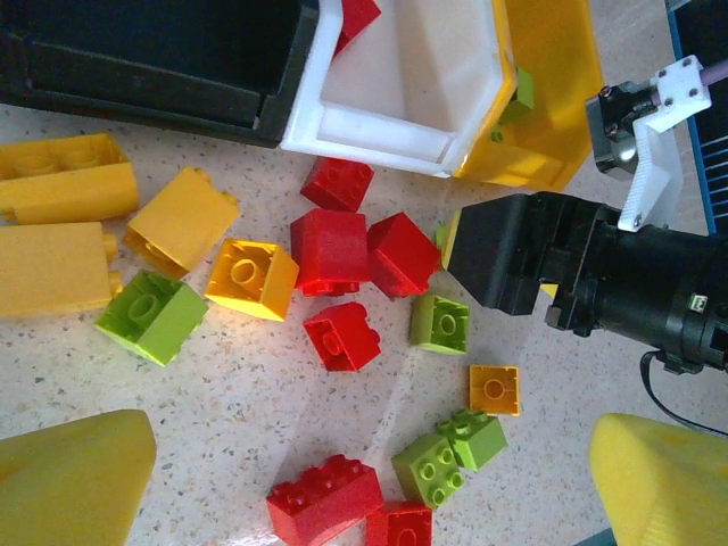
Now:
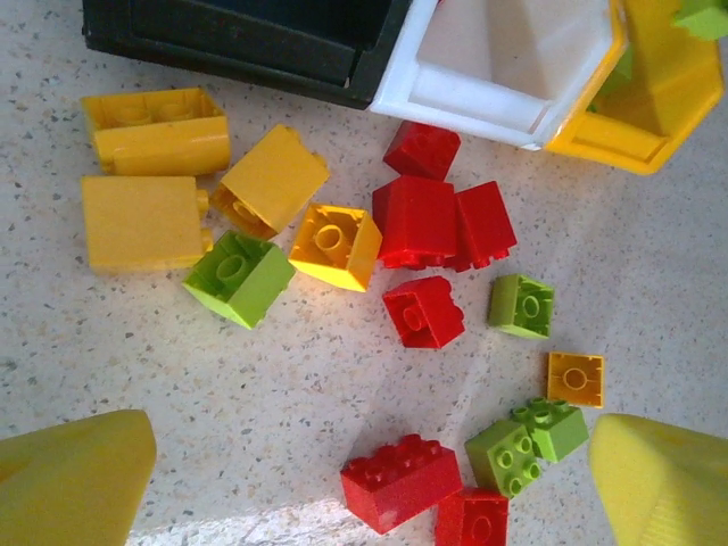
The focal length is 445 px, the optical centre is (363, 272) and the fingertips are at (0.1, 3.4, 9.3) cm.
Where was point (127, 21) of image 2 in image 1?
[25, 74]
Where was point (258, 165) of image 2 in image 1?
[167, 206]
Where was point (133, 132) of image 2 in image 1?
[33, 182]
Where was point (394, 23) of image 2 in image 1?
[295, 70]
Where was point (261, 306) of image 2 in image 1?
[173, 342]
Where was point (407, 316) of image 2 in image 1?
[326, 341]
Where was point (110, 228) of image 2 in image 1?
[13, 276]
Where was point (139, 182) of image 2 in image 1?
[41, 230]
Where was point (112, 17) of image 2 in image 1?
[8, 72]
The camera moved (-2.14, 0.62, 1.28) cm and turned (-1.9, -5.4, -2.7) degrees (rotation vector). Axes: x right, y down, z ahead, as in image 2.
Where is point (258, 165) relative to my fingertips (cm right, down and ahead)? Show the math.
Same point in image 1: (167, 206)
Lens distortion: small
Corrected for the turn = (167, 206) rotated by (1.9, 5.4, 2.7) degrees = (218, 186)
Shift in x = 218 - 258 = -40 px
Pixels from centre = 218 - 363 = -145 px
Depth = (focal length * move right - pixels from centre * move ahead) / shift = (445 * (-2.14) - (-145) * 1.28) / (-40) = (-952.3 - (-185.6)) / (-40) = -766.7 / (-40) = 19.2 cm
Right of the camera = (x - centre x) * depth / focal length = (258 - 363) * 19.2 / 445 = -4.5 cm
Down from the camera = (y - centre y) * depth / focal length = (165 - 272) * 19.2 / 445 = -4.6 cm
From the fingertips = (right, down, depth) - fingertips = (-4.5, -4.6, 19.2) - (0.1, 3.4, 9.3) = (-4.6, -8.0, 9.9) cm
Between the fingers? no
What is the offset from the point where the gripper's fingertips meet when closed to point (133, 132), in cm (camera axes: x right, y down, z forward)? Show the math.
Same point in image 1: (33, 182)
Lens distortion: small
Corrected for the turn = (33, 182) rotated by (1.9, 5.4, 2.7) degrees = (96, 159)
Shift in x = 96 - 133 = -37 px
Pixels from centre = 96 - 363 = -267 px
Depth = (focal length * move right - pixels from centre * move ahead) / shift = (445 * (-2.14) - (-267) * 1.28) / (-37) = (-952.3 - (-341.76)) / (-37) = -610.54 / (-37) = 16.5 cm
Right of the camera ≈ -8.7 cm
Down from the camera ≈ -5.3 cm
From the fingertips = (right, down, depth) - fingertips = (-8.7, -5.3, 16.5) - (0.1, 3.4, 9.3) = (-8.8, -8.7, 7.2) cm
Between the fingers? no
